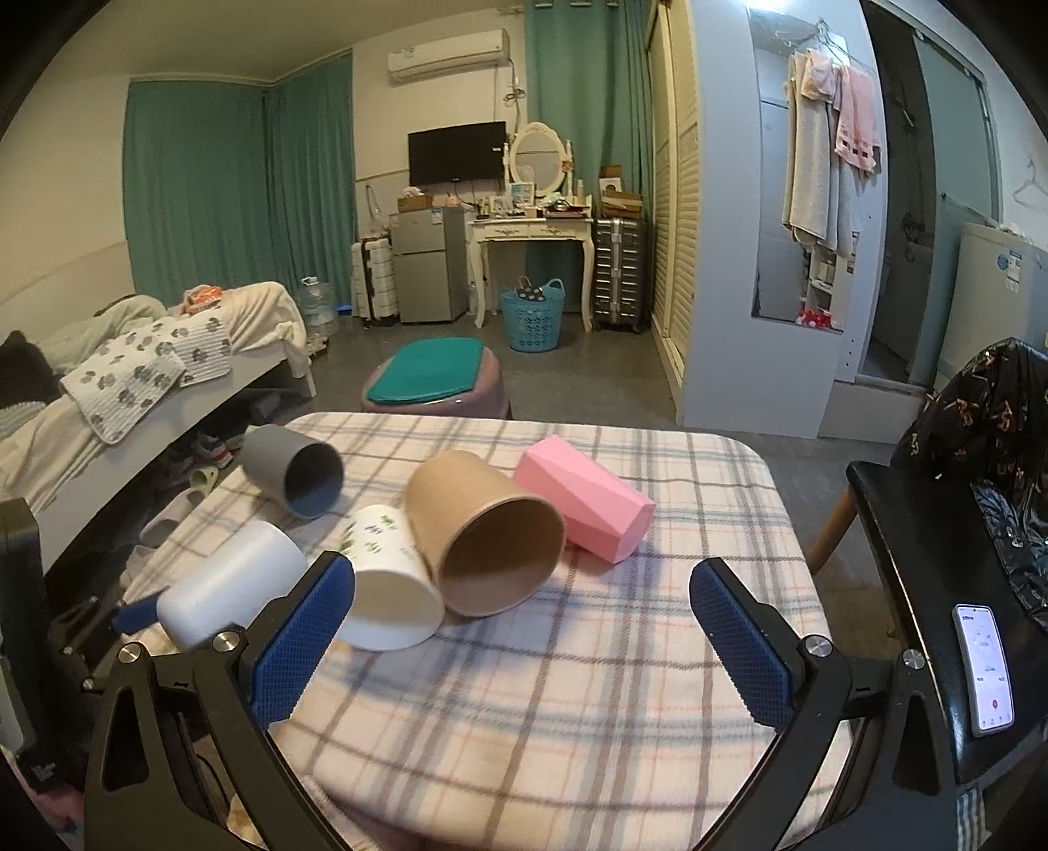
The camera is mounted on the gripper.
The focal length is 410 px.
<question>If some code reports x(the grey cup located at (270, 465)) > x(the brown paper cup located at (489, 539)) for this photo, which way across the image, right or left, does its x-axis run?</question>
<answer>left</answer>
<question>In a mirror-image copy of this photo, is the grey cup located at (270, 465) to the left or right of the brown paper cup located at (489, 539)?</question>
<answer>right</answer>
<question>Which of the pink block located at (606, 512) or the white plastic cup located at (398, 607) would a right-to-left scan of the image pass over first?</question>
<answer>the pink block</answer>
<question>Imagine a barrier running down the right edge of the frame. Which would be nearer to it sideways, the pink block located at (606, 512) or the white plastic cup located at (398, 607)?</question>
<answer>the pink block</answer>
